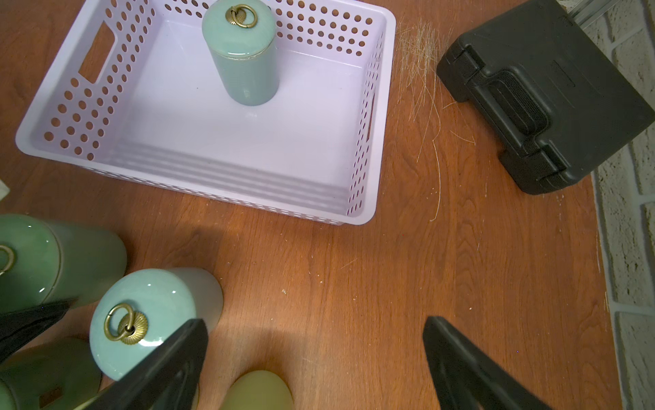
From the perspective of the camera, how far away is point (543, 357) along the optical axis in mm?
286

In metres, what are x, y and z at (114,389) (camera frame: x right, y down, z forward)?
(-0.053, 0.046, 0.060)

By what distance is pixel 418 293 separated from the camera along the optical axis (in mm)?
290

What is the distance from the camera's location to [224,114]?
12.42 inches

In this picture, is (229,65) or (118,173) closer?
(118,173)

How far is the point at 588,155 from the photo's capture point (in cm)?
27.7

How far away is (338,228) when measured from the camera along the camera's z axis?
29.8cm

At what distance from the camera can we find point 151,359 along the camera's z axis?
0.246ft

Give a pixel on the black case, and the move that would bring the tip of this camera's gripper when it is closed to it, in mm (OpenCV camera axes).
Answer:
[553, 81], offset (309, -196, 204)

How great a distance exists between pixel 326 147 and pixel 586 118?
332 millimetres

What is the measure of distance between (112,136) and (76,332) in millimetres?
213

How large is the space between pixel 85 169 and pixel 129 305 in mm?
211

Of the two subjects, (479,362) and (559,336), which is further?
(559,336)

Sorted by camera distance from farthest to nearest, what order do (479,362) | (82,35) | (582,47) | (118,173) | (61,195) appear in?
(582,47) > (61,195) > (82,35) > (118,173) > (479,362)

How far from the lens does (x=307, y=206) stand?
0.299 m

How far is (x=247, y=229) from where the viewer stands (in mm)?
288

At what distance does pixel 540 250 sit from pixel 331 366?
12.57 inches

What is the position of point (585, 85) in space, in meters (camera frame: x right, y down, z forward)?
(0.357, -0.143, 0.303)
